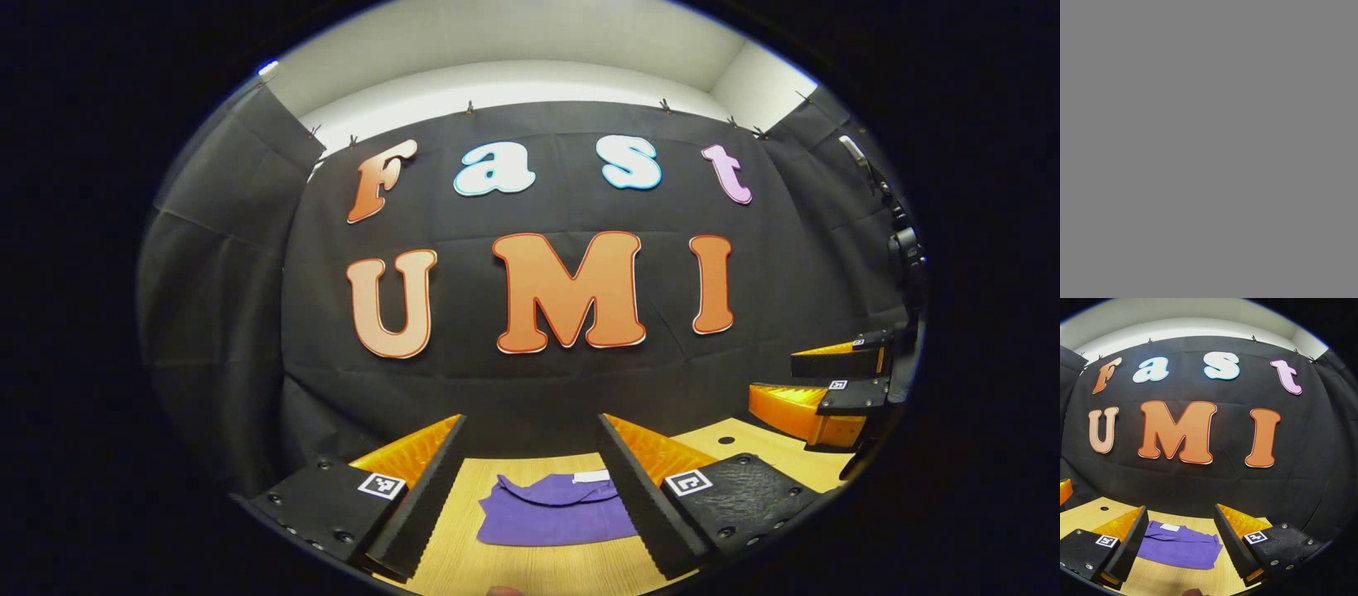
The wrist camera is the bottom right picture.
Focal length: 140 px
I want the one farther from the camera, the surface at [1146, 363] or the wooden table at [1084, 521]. The surface at [1146, 363]
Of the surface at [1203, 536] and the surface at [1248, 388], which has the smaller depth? The surface at [1203, 536]
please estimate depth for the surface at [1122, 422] 55.1 cm
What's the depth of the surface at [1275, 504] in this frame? 64.8 cm
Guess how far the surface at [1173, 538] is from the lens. 41.9 cm
